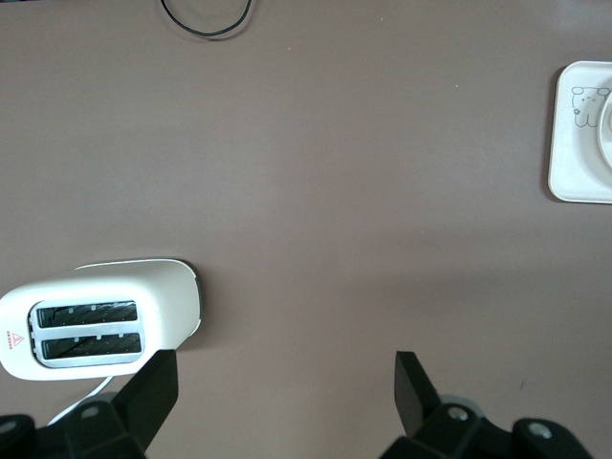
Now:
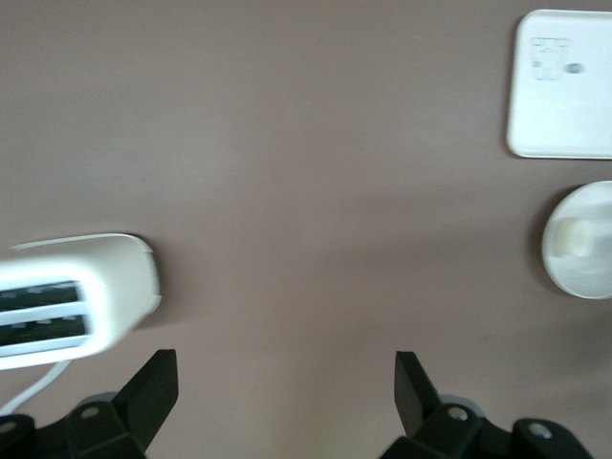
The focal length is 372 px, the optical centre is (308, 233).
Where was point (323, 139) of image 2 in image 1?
[365, 177]
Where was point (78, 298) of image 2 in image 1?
[132, 318]
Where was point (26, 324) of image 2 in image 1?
[84, 339]
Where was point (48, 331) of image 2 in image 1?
[103, 346]
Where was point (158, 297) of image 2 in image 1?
[198, 321]
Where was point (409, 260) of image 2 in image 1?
[445, 298]
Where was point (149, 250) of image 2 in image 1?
[196, 275]
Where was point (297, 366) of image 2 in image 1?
[329, 398]
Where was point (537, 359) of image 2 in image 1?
[580, 409]
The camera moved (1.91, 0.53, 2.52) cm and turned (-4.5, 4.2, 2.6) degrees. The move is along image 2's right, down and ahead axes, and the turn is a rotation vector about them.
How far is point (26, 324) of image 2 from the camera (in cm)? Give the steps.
Same point in image 1: (84, 339)
Lens distortion: small
Corrected for the turn = (84, 339) rotated by (4.5, -4.2, -2.6) degrees = (55, 323)
Shift in x = 55 − 26 = 29 px
Pixels from centre = 55 − 308 = -253 px
Depth = (focal length × move right − pixels from centre × move ahead) ÷ shift = (372 × 1.91 − (-253) × 2.52) ÷ 29 = (710.52 − (-637.56)) ÷ 29 = 1348.08 ÷ 29 = 46.5 cm
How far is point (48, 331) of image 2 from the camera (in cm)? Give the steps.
Same point in image 1: (103, 346)
Lens distortion: small
Corrected for the turn = (103, 346) rotated by (4.5, -4.2, -2.6) degrees = (76, 329)
Shift in x = 76 − 48 = 28 px
Pixels from centre = 76 − 308 = -232 px
Depth = (focal length × move right − pixels from centre × move ahead) ÷ shift = (372 × 1.91 − (-232) × 2.52) ÷ 28 = (710.52 − (-584.64)) ÷ 28 = 1295.16 ÷ 28 = 46.3 cm
